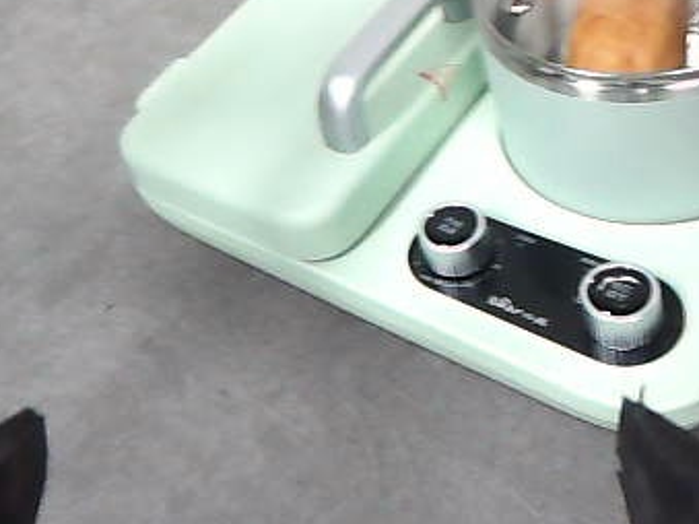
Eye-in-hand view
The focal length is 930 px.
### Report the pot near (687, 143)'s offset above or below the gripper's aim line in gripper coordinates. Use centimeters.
Down by 4.3 centimeters.

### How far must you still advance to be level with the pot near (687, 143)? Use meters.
0.274 meters.

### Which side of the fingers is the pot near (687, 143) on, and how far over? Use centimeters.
Right by 15.1 centimeters.

